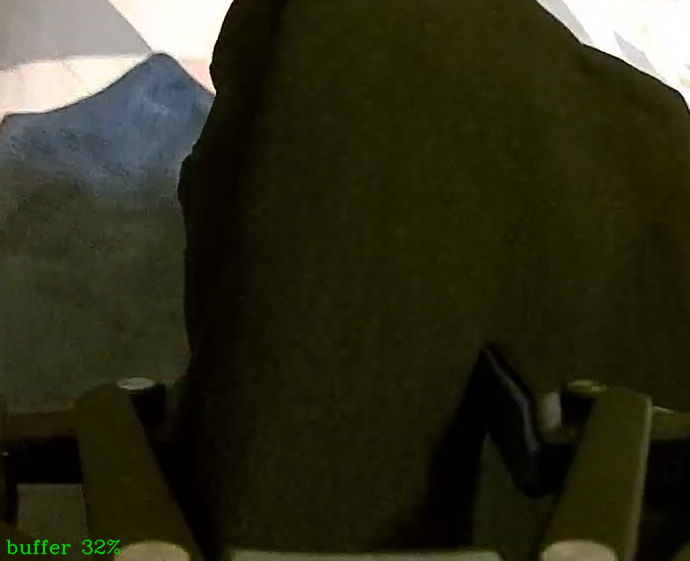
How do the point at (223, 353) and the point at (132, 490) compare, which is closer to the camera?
The point at (132, 490).
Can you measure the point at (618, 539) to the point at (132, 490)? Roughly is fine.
52 mm.
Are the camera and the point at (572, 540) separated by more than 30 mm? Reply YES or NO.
YES.
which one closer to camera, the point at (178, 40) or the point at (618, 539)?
The point at (618, 539).
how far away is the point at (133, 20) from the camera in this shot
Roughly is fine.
500 mm.
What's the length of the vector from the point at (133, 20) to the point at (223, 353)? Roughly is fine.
463 mm.
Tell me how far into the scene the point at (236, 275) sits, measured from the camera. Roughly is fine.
111 mm.
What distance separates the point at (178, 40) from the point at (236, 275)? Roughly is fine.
450 mm.
